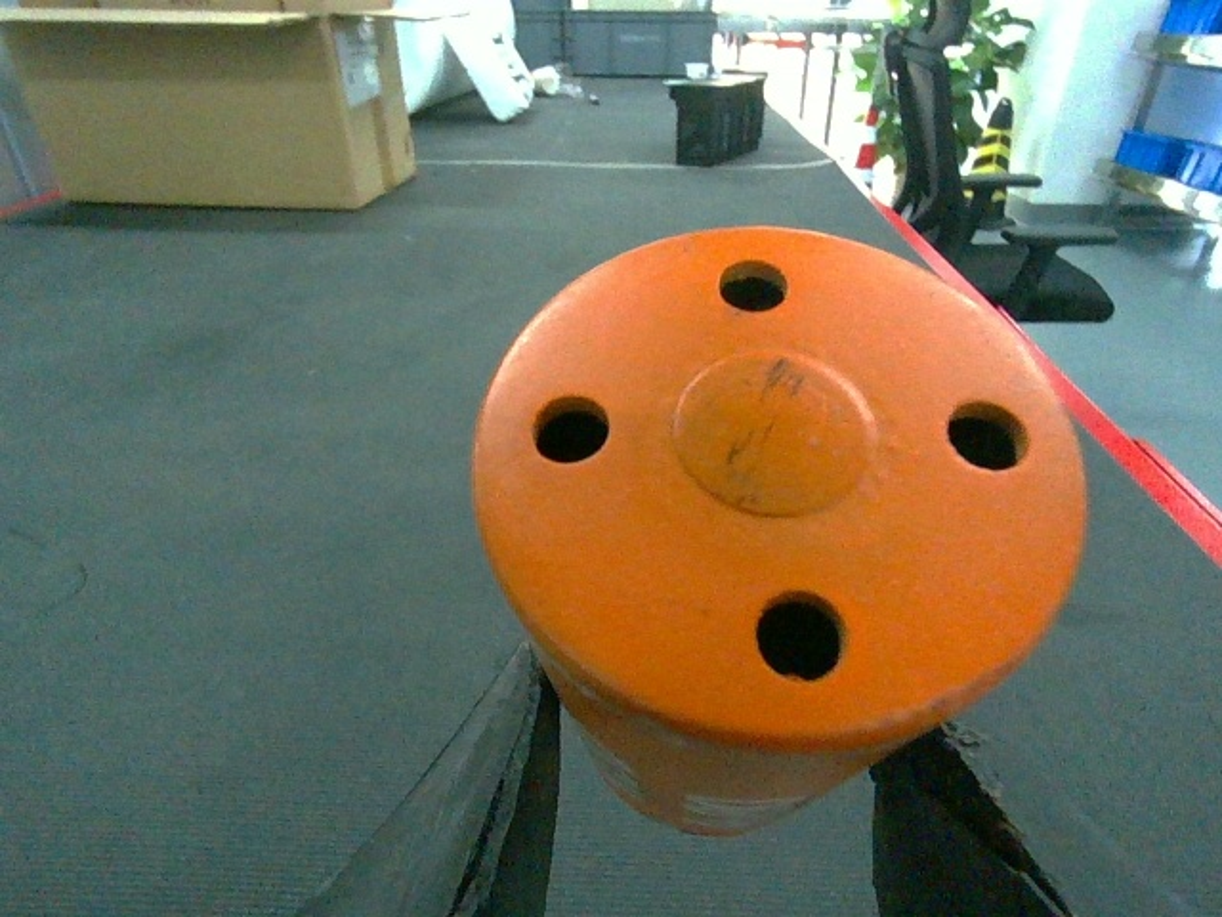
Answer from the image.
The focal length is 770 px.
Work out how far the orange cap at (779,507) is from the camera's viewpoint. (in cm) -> 6.3 centimetres
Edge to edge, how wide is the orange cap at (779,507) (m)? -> 0.050 metres
